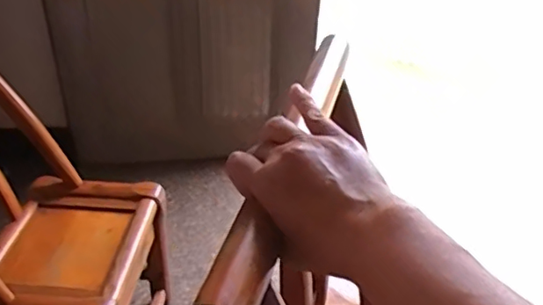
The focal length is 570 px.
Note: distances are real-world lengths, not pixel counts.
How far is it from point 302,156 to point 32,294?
2.247 feet

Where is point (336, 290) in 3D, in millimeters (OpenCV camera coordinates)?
(94, 200, 807)

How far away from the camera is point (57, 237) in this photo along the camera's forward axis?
3.536ft

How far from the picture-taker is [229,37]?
6.158 feet

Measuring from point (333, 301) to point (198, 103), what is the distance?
1.28 m

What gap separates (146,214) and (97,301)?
223mm

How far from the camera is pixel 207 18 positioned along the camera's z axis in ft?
5.95

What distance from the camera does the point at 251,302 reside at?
333mm

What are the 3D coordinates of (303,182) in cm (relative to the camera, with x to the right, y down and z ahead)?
(2.0, 2.0, 36.5)

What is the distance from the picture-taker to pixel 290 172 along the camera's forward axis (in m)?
0.37

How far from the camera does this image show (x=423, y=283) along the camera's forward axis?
29.9 cm

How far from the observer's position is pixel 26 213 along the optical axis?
1.09m

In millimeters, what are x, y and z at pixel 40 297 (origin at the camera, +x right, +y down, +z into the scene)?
(-368, 231, 876)

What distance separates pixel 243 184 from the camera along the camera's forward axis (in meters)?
0.39

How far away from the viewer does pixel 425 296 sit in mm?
295
